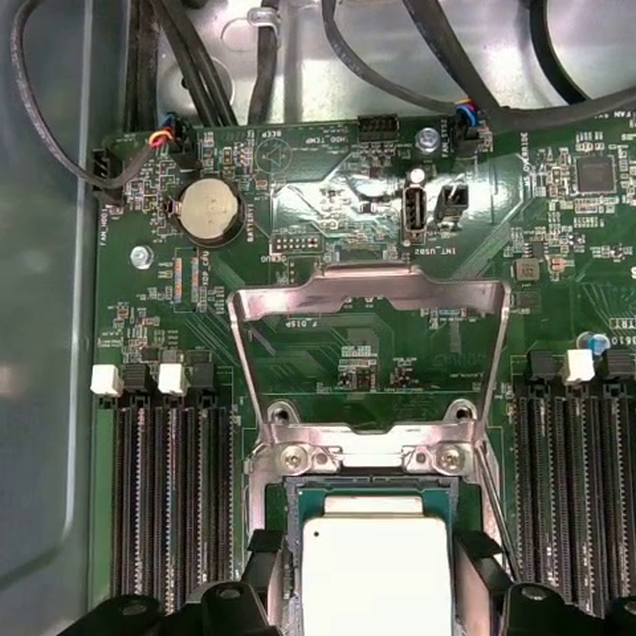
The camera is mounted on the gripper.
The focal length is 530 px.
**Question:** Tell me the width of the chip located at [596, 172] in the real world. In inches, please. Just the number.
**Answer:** 0.4

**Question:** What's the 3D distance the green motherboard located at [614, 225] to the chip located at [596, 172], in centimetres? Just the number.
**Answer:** 1.8

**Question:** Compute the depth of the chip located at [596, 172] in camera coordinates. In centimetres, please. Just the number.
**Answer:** 16.4

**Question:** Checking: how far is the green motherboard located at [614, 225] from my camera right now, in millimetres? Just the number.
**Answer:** 162

